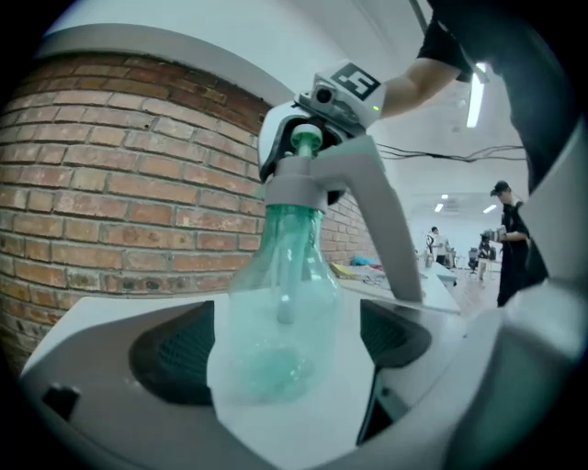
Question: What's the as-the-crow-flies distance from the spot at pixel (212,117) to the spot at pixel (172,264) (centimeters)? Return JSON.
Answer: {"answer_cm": 44.0}

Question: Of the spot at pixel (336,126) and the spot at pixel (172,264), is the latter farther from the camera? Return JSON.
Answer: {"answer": true}

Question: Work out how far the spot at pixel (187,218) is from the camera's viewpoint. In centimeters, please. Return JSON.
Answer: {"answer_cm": 30.5}

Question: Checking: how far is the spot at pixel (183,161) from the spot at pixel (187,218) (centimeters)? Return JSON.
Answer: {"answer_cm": 15.4}

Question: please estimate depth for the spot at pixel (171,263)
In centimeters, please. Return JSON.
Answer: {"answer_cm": 27.8}

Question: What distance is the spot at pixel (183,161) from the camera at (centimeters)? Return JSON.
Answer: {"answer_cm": 28.2}

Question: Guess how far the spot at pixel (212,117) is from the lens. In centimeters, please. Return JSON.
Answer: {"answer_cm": 31.3}

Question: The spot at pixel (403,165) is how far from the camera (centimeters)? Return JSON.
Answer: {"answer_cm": 171.0}

